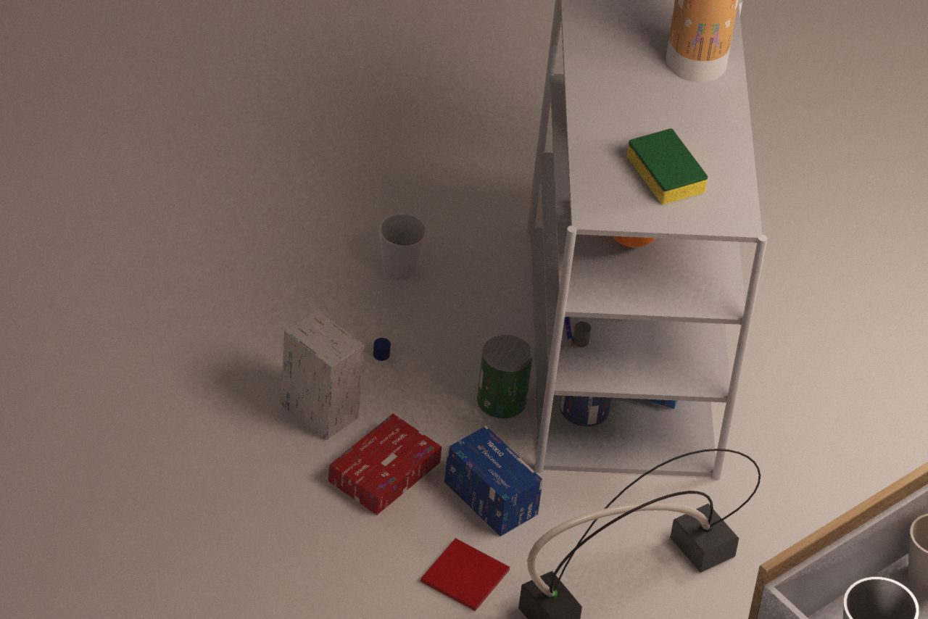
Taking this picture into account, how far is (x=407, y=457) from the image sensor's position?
4.971 meters

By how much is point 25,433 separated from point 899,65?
1.647 m

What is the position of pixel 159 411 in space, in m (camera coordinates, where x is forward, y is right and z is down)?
(5.047, -0.448, 0.150)

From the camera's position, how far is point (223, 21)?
5662mm

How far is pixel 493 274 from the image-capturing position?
17.385ft

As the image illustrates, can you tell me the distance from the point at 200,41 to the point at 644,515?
1.200m

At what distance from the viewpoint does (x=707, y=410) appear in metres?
5.119

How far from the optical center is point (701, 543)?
192.53 inches

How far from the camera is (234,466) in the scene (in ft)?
16.350

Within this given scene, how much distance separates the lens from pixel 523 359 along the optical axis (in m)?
5.025

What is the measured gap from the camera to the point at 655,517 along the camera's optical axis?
497.7 cm

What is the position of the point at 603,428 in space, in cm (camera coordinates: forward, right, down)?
(507.7, 20.6, 17.6)

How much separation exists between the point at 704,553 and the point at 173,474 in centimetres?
77.3

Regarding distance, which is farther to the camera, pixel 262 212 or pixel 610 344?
pixel 262 212

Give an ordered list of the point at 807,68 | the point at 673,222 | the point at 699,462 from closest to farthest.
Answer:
the point at 673,222, the point at 699,462, the point at 807,68

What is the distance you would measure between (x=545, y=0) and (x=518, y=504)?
117.1 cm

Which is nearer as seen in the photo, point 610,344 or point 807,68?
point 610,344
